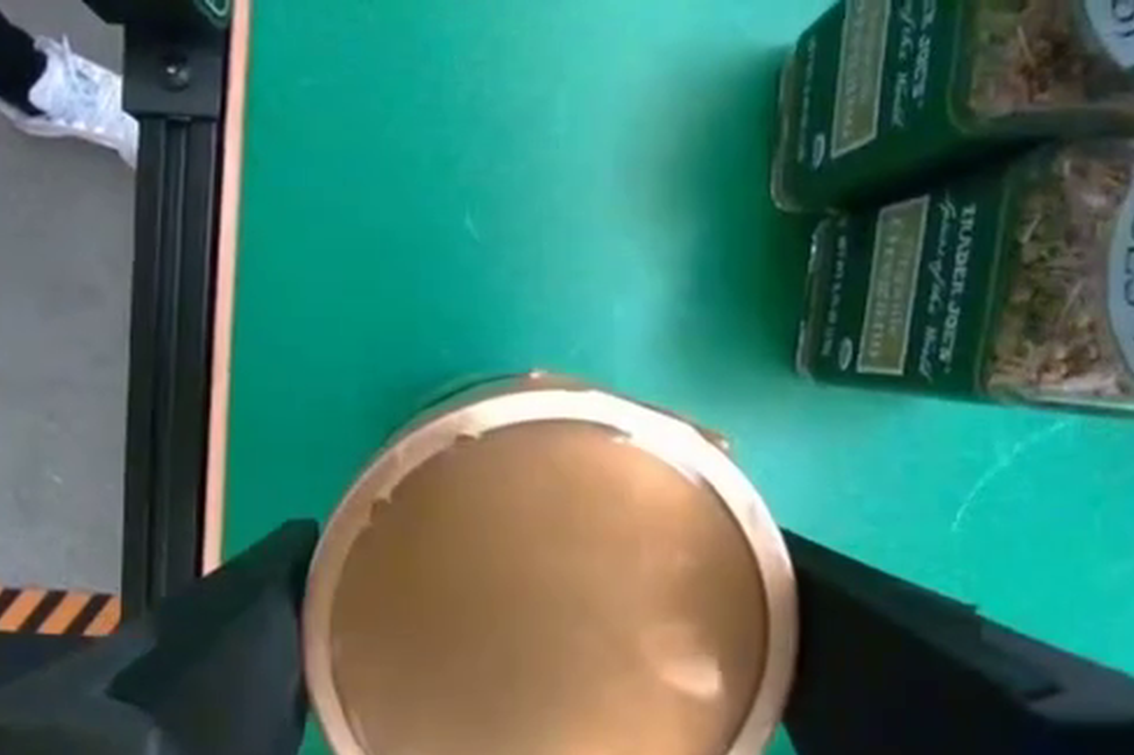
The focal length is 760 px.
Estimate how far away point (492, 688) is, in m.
0.087
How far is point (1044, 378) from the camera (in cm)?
11.1
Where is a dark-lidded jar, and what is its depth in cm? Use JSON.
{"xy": [1004, 290], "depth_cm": 11.6}
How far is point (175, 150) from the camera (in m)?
0.183
